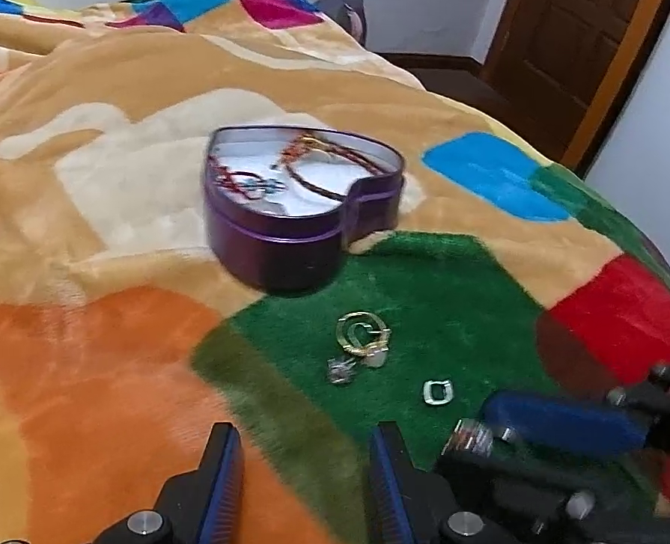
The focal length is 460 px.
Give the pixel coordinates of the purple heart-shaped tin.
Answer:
(302, 206)

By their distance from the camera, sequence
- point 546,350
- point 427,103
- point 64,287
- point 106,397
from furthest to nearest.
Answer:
point 427,103 → point 546,350 → point 64,287 → point 106,397

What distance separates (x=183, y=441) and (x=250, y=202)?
114 mm

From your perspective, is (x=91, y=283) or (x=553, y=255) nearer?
(x=91, y=283)

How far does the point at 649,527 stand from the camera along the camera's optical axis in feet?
0.258

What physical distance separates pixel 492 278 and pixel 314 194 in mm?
92

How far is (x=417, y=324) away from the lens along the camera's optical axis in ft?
0.613

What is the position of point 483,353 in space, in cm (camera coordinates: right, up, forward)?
(6.1, -3.2, 18.1)

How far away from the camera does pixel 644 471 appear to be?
0.503 ft

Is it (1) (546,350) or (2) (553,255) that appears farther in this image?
(2) (553,255)

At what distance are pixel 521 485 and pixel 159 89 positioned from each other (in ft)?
0.997

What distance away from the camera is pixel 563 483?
10.3 centimetres

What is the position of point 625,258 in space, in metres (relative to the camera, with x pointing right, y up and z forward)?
(0.180, 0.013, 0.246)

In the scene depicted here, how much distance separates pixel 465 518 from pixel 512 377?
0.111 m

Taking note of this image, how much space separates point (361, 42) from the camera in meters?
1.387

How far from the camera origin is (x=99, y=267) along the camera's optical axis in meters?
0.177

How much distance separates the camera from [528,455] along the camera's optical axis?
144mm

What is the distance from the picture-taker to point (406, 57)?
192.9 cm
